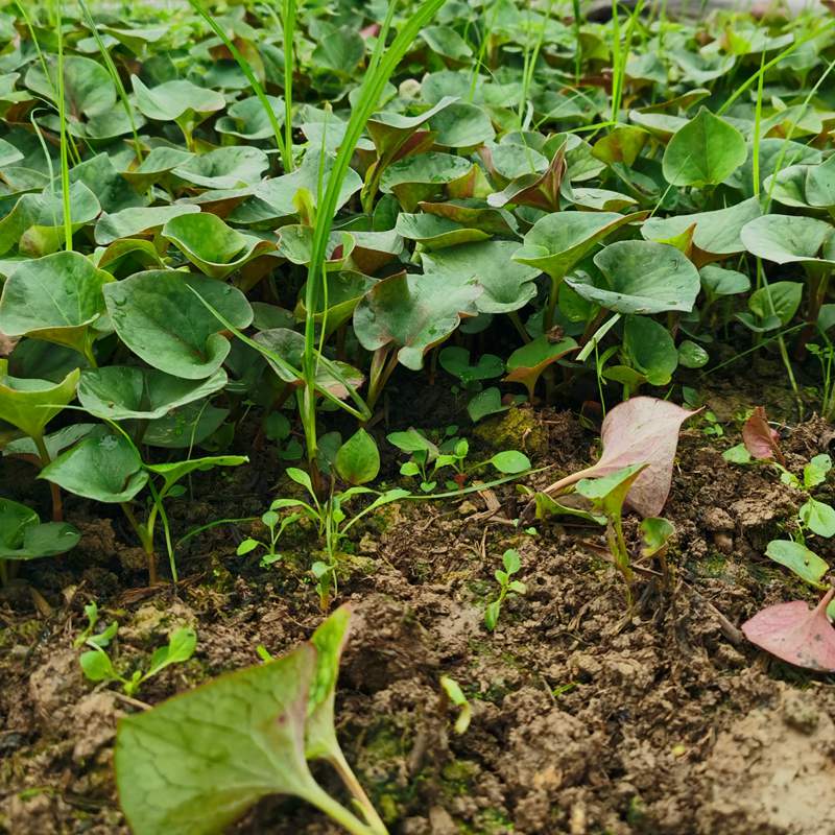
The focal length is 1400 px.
Question: How wide is the fallen pink leaf on soil @ [638, 447], for grasping purposes? A rough figure will do.
Answer: 4 cm.

Question: Looking at this picture, how long is the small weed sprout @ [138, 677]? A rough figure will do.
Answer: 4 cm.

Question: Report the depth value at the fallen pink leaf on soil @ [638, 447]. A rough figure will do.
Answer: 52 cm.

Question: What would a ruler say the heart-shaped green leaf @ [140, 391] is, lengthwise? A rough figure will do.
Answer: 5 cm.

Question: Camera distance of the green stem @ [51, 484]? A rough figure will do.
Answer: 52 cm.

